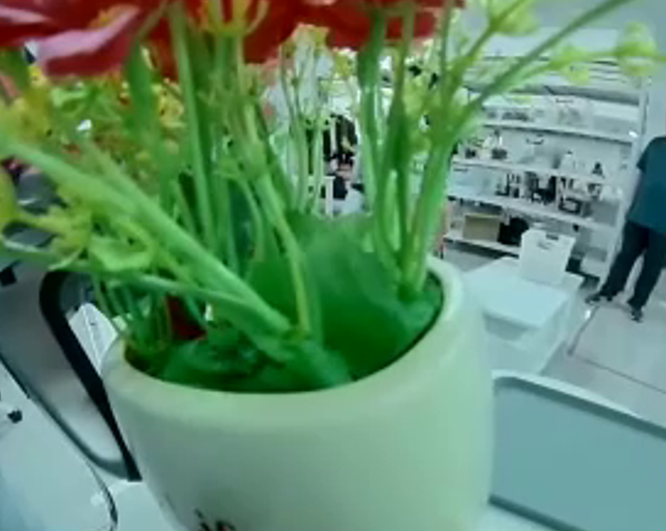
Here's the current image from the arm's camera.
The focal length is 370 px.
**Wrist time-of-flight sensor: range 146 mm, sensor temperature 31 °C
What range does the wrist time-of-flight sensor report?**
146 mm

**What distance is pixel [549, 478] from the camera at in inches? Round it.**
~13 inches

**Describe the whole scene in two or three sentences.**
A pale pot holding red flowers and green stems fills most of the close foreground. Behind it is a bright room with white shelves holding assorted items and a white bin. A person in dark clothing stands at the right edge, only partly in view.

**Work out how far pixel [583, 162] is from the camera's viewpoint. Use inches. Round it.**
~128 inches

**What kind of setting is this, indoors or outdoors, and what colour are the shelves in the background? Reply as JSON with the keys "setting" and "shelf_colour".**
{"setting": "indoors", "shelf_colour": "white"}

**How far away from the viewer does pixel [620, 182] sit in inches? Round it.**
~119 inches

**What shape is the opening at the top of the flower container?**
Round

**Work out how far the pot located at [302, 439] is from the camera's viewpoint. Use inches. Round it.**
~2 inches

